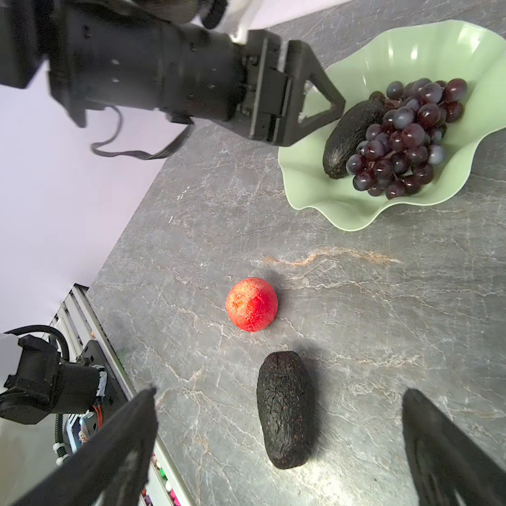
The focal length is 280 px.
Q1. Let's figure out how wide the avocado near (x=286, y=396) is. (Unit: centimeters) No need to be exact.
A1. 5 cm.

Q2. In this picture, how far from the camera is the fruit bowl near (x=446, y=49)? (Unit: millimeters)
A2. 280 mm.

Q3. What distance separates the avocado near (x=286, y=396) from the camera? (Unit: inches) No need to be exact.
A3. 9 in.

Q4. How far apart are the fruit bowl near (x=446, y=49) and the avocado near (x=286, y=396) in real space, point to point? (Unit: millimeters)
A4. 342 mm.

